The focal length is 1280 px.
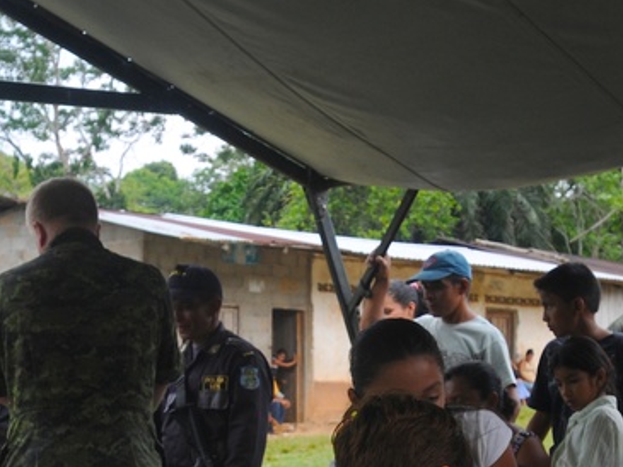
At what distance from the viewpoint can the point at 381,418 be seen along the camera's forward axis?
232cm

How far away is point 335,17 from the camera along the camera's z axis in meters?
4.08

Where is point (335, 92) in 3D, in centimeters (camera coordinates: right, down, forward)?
(9, -54, 496)

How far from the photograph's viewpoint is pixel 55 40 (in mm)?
5375

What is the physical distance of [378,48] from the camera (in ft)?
14.0

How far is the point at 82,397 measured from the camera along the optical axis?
404cm

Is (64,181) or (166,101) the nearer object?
(64,181)

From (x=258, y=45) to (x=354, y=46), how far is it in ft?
1.52

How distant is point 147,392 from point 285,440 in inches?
593

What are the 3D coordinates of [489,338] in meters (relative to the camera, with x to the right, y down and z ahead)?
(0.78, 0.46, 5.67)

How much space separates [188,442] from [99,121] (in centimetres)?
3089

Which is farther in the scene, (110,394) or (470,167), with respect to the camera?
(470,167)

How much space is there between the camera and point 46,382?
4030 mm

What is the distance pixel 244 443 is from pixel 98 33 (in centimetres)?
179

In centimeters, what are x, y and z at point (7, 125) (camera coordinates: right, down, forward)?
(-858, -306, 3631)

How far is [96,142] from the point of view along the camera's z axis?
3561 cm

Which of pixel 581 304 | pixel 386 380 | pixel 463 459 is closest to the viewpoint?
pixel 463 459

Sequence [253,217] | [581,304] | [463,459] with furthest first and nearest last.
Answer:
[253,217]
[581,304]
[463,459]

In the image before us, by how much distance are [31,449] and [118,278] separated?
60cm

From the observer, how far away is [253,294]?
2126 cm

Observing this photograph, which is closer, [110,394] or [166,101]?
[110,394]

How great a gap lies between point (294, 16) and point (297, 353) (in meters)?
18.1

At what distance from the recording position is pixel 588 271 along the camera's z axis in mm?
5156
